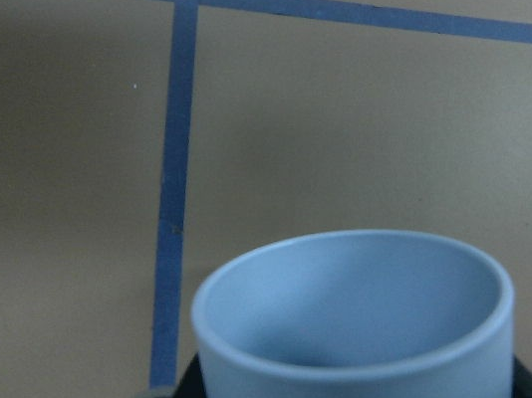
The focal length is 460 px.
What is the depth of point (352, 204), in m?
0.202
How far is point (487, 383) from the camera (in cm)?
11.1
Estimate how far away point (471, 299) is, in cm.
19.6
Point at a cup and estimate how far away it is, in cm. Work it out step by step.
Pixel: (349, 321)
Edge pixels: (192, 322), (512, 322)
Span in the image = 512 - 192 = 320 px
Physical span ~ 12.6 cm
Depth = focal length * physical span / span in the image = 460 * 12.6 / 320 = 18.1 cm
